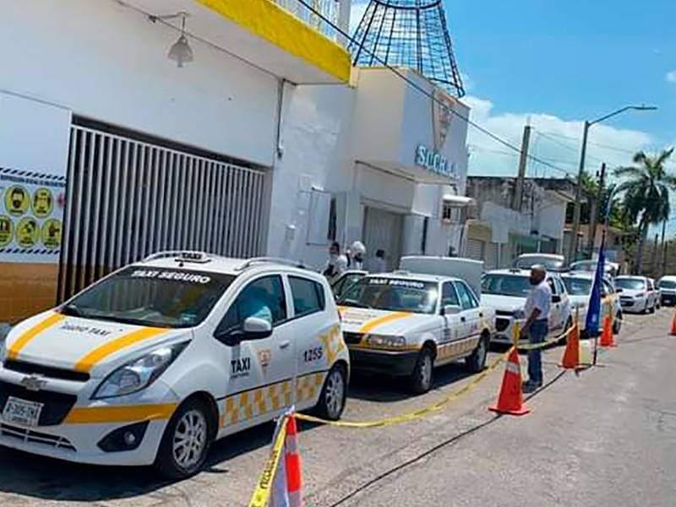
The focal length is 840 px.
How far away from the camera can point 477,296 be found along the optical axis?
15109 mm

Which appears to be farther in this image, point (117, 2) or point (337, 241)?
point (337, 241)

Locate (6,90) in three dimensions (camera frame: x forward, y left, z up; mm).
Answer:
(9750, 3860, 1893)

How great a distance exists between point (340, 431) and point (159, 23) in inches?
268

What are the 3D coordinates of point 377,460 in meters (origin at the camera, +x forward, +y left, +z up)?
(7.39, -0.35, -1.83)

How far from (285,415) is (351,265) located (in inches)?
509

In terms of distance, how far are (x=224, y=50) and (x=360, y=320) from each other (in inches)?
210

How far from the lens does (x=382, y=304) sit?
1170cm

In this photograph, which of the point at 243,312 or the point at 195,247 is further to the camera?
the point at 195,247

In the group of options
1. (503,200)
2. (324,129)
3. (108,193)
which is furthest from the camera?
(503,200)

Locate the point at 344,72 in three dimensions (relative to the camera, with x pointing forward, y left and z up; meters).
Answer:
(15.42, -0.12, 3.34)

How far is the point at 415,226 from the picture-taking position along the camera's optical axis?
75.9ft

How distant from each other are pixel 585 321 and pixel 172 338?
1638 centimetres

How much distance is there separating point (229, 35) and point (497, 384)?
659cm

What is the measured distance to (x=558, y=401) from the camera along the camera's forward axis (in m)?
11.2

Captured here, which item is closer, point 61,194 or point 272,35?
point 61,194

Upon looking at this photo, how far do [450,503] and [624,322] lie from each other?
2479 centimetres

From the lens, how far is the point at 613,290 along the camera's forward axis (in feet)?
81.9

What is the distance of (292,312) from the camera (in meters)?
7.73

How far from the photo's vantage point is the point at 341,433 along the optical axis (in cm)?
827

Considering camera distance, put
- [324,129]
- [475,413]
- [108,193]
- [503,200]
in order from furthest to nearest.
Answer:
[503,200] → [324,129] → [108,193] → [475,413]

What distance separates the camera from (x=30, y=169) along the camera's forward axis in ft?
33.5

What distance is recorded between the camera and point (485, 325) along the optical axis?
13289 millimetres
